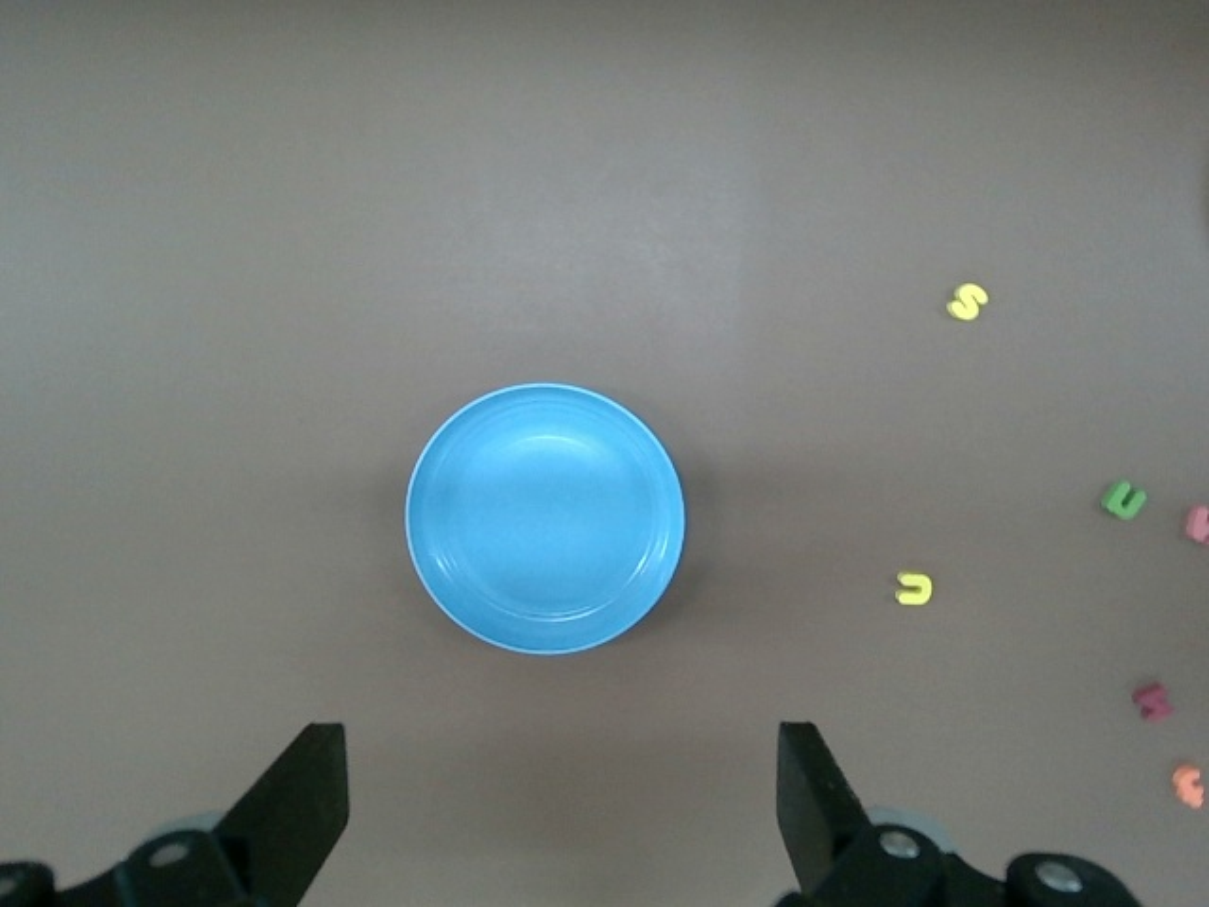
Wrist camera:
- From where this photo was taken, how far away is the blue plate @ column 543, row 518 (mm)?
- 540 millimetres, roughly.
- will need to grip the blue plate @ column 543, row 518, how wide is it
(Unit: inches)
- It's about 7.8 inches across.
